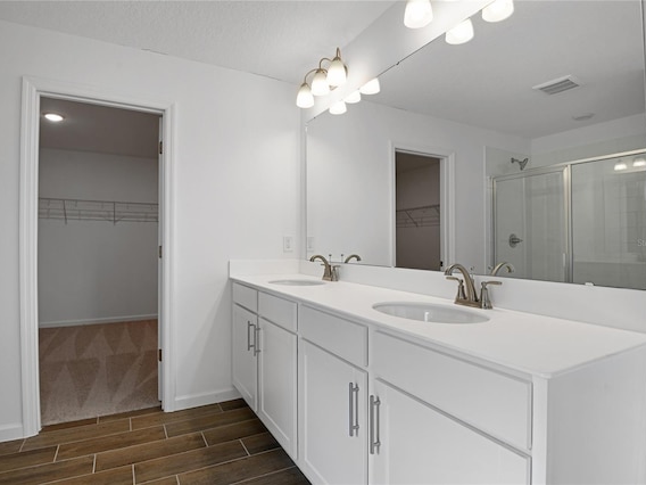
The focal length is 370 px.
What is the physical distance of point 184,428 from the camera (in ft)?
7.12

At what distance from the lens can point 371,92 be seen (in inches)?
84.0

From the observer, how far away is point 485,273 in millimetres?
1515

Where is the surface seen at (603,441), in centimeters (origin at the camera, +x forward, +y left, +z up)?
(88, -65, -46)

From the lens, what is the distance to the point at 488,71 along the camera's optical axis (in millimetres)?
1541

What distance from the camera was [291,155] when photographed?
2.82 m

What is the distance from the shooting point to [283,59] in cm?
248

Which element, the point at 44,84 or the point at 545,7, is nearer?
the point at 545,7

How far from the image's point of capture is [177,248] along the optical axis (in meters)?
2.44

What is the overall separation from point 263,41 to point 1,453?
268 cm

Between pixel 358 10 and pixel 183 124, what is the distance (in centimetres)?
129

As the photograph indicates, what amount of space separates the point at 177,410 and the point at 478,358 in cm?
217

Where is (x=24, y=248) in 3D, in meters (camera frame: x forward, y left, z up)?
(2.05, 1.67, -0.03)

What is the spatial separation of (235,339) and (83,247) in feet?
11.4

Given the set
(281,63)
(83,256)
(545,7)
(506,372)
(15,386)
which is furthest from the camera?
(83,256)

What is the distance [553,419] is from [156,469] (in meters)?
1.77

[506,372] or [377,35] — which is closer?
[506,372]

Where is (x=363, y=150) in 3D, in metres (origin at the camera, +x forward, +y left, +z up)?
(2.24, -0.24, 0.55)

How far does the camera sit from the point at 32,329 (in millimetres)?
2079

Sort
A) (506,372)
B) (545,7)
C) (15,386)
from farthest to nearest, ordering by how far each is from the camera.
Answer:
1. (15,386)
2. (545,7)
3. (506,372)

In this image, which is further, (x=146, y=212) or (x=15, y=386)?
(x=146, y=212)

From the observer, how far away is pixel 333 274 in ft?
7.88

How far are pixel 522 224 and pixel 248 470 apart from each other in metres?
1.62
